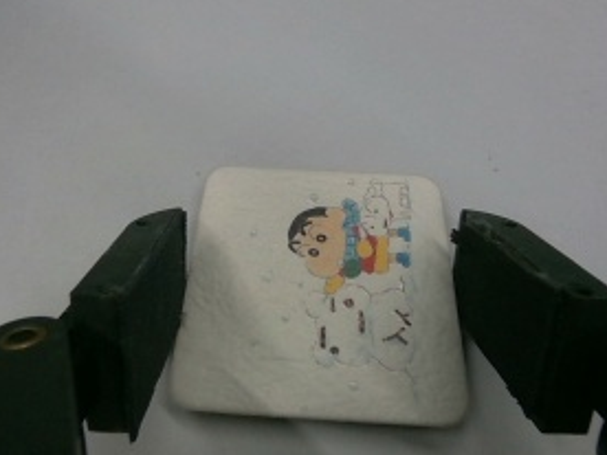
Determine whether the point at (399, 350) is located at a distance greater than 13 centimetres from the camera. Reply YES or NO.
NO
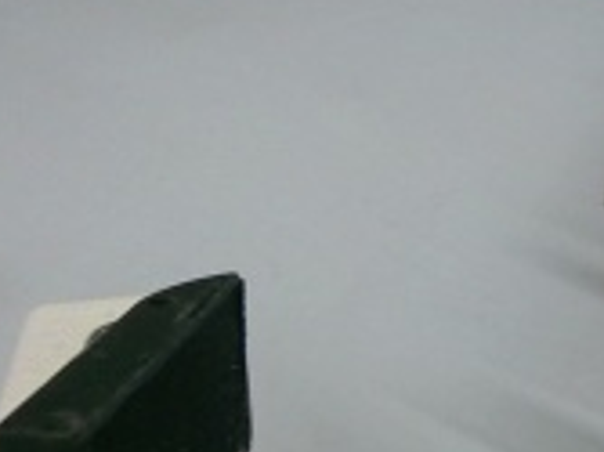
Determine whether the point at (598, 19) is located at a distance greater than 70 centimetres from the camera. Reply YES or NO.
NO
